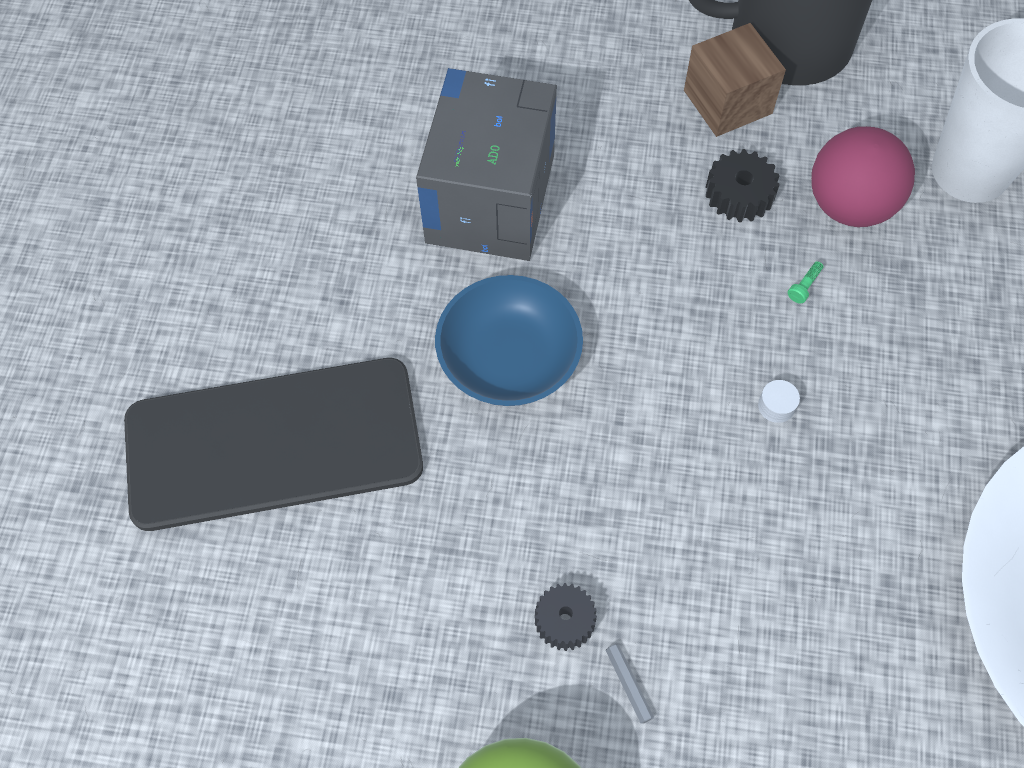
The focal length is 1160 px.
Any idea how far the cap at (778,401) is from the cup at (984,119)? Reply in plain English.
The cup at (984,119) lies at a distance from the cap at (778,401) of about 18.7 centimetres.
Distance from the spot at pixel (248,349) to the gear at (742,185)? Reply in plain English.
Taking depth into account, the gear at (742,185) and the spot at pixel (248,349) are 29.9 centimetres apart.
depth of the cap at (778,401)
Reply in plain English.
The camera sees the cap at (778,401) at a depth of 62.2 centimetres.
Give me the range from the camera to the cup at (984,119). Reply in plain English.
The cup at (984,119) is at a depth of 62.4 centimetres.
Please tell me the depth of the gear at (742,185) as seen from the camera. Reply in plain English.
The gear at (742,185) has a depth from the camera of 67.9 centimetres.
